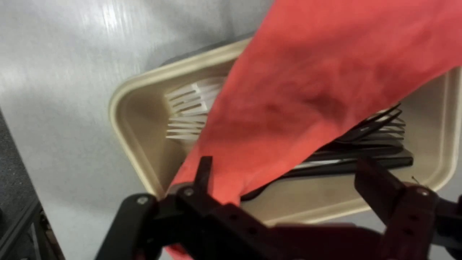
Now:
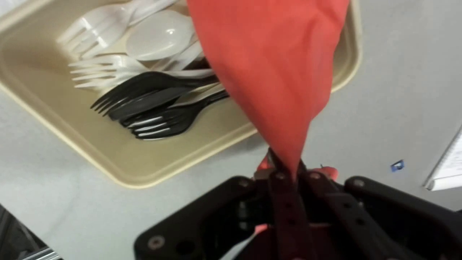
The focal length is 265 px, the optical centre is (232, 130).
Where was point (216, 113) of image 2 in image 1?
[284, 189]
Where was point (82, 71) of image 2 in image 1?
[178, 125]
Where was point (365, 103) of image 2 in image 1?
hidden
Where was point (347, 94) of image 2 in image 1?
hidden
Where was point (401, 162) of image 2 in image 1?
out of view
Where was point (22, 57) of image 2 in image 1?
[138, 108]
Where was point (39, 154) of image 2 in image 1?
[104, 187]
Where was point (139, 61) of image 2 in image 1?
hidden
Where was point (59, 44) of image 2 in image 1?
[165, 98]
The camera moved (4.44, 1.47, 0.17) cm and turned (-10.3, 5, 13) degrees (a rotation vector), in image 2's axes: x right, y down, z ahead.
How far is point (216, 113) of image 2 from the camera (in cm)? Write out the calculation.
In image 1: (284, 189)
Lens distortion: small
Without the rotation = (284, 189) rotated by (10.3, -5, -13) degrees = (266, 130)
Parallax in x = 266 - 216 = 50 px
Pixels from centre = 266 - 232 = 34 px
Depth = (focal length * move right - pixels from centre * move ahead) / parallax = (265 * 4.44 - 34 * 0.17) / 50 = (1176.6 - 5.78) / 50 = 1170.82 / 50 = 23.4 cm
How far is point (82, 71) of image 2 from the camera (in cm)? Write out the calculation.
In image 1: (178, 125)
Lens distortion: small
Without the rotation = (178, 125) rotated by (10.3, -5, -13) degrees = (147, 92)
Parallax in x = 147 - 82 = 65 px
Pixels from centre = 147 - 232 = -85 px
Depth = (focal length * move right - pixels from centre * move ahead) / parallax = (265 * 4.44 - (-85) * 0.17) / 65 = (1176.6 - (-14.45)) / 65 = 1191.05 / 65 = 18.3 cm
